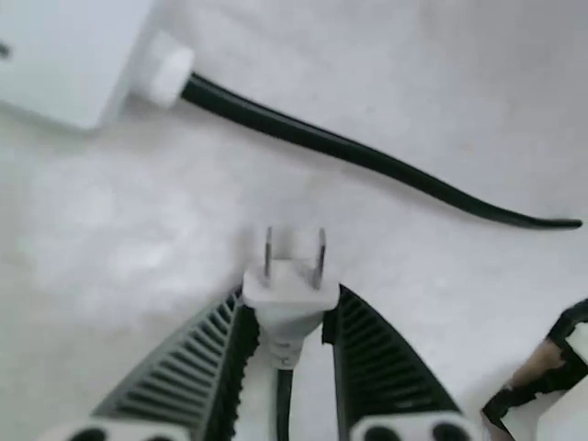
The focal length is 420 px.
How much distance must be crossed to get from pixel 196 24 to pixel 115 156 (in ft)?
0.104

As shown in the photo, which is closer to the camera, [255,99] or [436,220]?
[255,99]

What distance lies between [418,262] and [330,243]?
0.034 meters

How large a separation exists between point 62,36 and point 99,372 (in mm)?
94

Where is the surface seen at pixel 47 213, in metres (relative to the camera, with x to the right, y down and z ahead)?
(-0.051, -0.001, 0.089)

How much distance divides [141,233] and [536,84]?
0.106 m

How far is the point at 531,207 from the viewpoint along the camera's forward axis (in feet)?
0.443

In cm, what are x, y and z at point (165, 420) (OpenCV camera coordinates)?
(-2.3, 3.9, 7.9)

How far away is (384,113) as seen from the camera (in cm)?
9.8

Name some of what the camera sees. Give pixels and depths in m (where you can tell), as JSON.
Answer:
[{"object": "white two-prong plug", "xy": [292, 280], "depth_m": 0.109}, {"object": "white socket block", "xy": [69, 55], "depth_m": 0.063}, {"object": "black cable", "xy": [349, 152]}]

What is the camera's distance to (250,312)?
112 mm

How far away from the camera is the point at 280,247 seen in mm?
112

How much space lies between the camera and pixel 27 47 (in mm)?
61

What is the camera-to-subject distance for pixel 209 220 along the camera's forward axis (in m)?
0.101

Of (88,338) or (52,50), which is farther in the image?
(88,338)

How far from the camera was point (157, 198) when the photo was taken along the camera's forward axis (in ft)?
0.310

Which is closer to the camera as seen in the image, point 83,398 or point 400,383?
point 400,383

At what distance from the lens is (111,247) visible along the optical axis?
9.8cm
